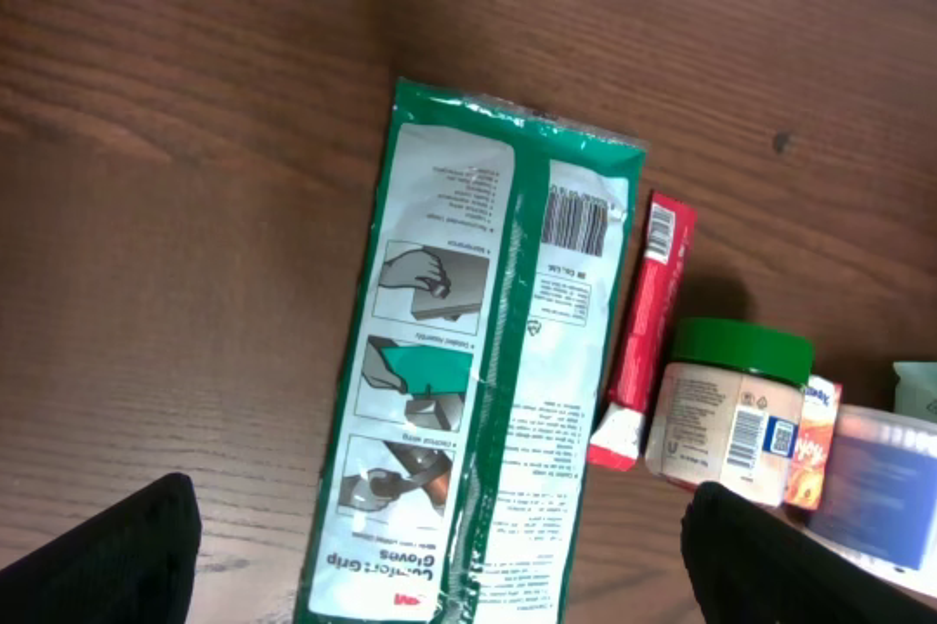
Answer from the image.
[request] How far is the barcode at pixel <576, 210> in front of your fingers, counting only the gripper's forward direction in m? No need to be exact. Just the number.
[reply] 0.22
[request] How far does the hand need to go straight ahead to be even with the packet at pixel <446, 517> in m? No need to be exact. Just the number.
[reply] 0.13
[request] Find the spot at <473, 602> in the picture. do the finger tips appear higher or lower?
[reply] higher
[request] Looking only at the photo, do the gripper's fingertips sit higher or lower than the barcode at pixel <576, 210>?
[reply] lower
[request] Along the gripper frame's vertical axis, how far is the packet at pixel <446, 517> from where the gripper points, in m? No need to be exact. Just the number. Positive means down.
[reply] 0.13
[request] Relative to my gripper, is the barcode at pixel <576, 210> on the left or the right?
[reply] right
